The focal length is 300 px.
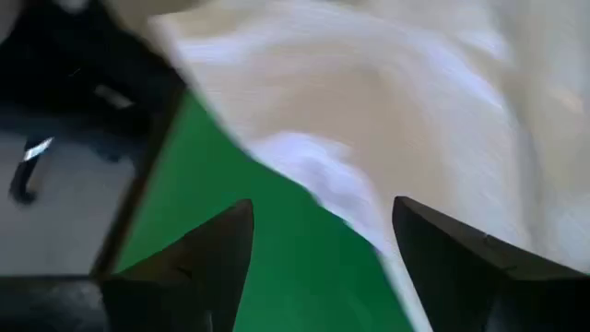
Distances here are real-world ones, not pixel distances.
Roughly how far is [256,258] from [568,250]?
0.201m

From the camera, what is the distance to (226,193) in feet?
0.732

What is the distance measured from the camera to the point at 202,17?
249mm

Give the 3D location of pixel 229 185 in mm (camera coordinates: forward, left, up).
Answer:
(224, 50, -14)

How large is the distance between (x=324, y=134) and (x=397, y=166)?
0.058 meters

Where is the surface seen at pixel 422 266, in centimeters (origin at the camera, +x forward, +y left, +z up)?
(8.5, -3.7, -2.9)

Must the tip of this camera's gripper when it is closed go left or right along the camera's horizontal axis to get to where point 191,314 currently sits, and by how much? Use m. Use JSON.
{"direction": "left", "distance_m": 0.031}

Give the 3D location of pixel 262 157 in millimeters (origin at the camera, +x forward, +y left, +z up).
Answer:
(225, 25, 8)

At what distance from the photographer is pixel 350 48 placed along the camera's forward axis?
0.780 ft

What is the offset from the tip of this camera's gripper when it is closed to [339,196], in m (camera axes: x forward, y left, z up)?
(0.099, -0.021, -0.002)

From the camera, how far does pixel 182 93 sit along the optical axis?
0.815 feet

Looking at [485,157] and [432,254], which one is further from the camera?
[485,157]

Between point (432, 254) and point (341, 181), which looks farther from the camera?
point (341, 181)

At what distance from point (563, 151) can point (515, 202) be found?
0.049m

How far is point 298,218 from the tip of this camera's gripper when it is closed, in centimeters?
10.5

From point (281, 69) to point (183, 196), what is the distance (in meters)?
0.125

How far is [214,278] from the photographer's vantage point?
7.0 cm

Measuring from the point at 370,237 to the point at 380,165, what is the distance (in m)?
0.051

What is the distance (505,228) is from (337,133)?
0.127 meters

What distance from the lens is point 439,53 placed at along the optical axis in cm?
22.7

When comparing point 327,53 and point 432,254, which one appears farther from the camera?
point 327,53

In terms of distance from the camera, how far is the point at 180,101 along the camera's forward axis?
0.247 m

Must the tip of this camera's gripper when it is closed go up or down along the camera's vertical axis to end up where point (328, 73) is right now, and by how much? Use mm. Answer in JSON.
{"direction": "up", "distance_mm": 92}

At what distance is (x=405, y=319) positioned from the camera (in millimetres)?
188

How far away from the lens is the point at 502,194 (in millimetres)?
198
